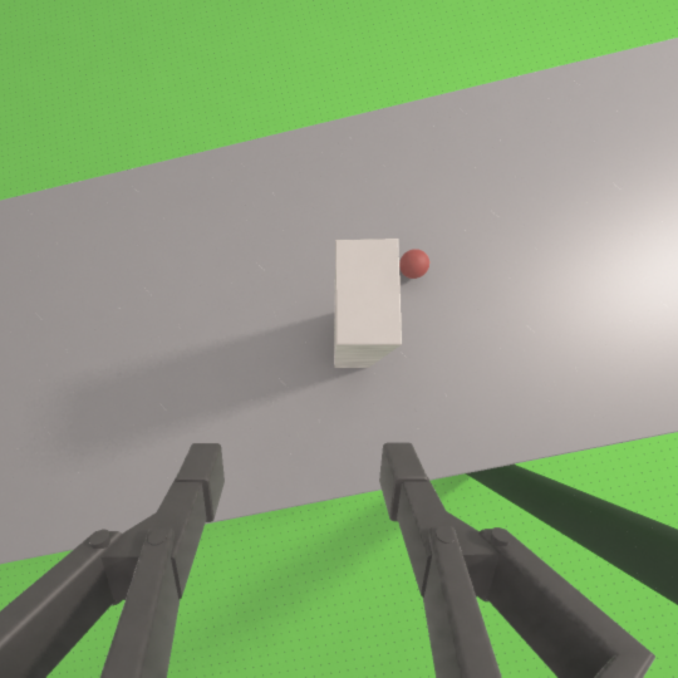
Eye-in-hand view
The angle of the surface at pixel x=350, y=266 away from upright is 90°.
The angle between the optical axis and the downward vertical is 9°.
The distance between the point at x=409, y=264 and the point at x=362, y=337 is 9.7 in.
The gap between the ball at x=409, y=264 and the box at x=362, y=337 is 2.6 in.
